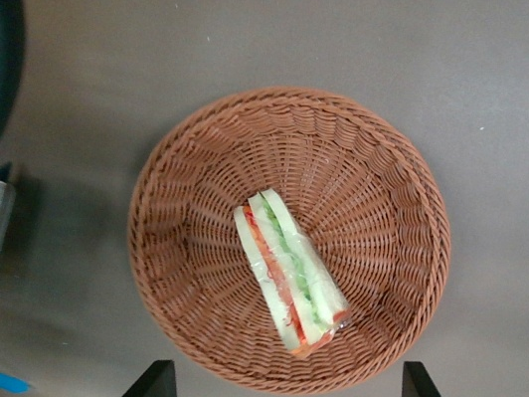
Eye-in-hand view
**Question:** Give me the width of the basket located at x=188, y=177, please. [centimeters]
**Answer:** 29.0

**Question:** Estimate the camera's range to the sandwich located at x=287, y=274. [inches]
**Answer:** 12.3

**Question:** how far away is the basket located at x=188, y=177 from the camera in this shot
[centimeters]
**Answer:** 36.5

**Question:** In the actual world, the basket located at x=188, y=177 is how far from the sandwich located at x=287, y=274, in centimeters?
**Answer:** 14.2

